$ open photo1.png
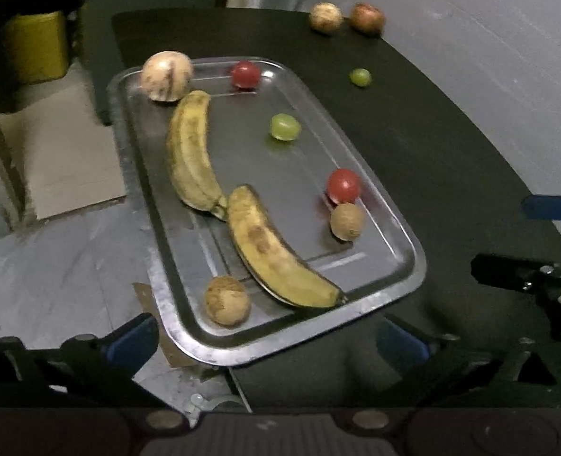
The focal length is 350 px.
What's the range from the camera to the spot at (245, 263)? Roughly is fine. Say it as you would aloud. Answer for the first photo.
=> Nine inches.
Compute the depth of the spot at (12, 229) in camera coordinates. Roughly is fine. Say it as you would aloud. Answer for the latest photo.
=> Thirty-six inches.
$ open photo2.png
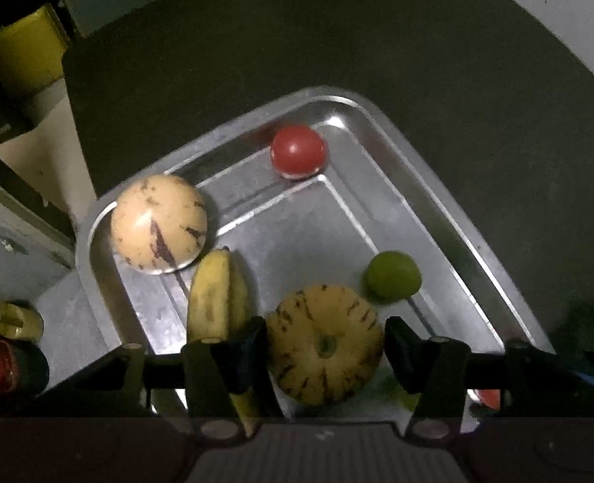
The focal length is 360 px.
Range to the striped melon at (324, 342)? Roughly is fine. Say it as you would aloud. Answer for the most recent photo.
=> Five inches.
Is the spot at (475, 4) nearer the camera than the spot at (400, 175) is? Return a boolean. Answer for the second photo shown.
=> False
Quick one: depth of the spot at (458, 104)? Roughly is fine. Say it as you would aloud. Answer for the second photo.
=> Nine inches.
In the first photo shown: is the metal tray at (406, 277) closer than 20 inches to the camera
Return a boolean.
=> True
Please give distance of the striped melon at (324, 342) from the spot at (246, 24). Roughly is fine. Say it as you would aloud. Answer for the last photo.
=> Ten inches.
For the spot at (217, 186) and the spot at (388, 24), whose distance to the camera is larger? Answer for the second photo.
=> The spot at (388, 24).
